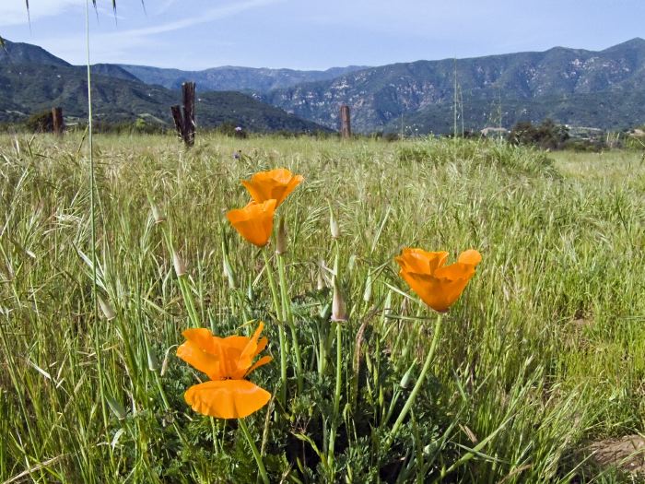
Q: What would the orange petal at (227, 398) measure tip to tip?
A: Around 4.5 cm, longest side.
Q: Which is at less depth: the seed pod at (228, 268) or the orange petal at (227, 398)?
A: The orange petal, by the look of it.
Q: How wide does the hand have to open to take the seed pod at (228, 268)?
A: The seed pod at (228, 268): about 0.6 cm.
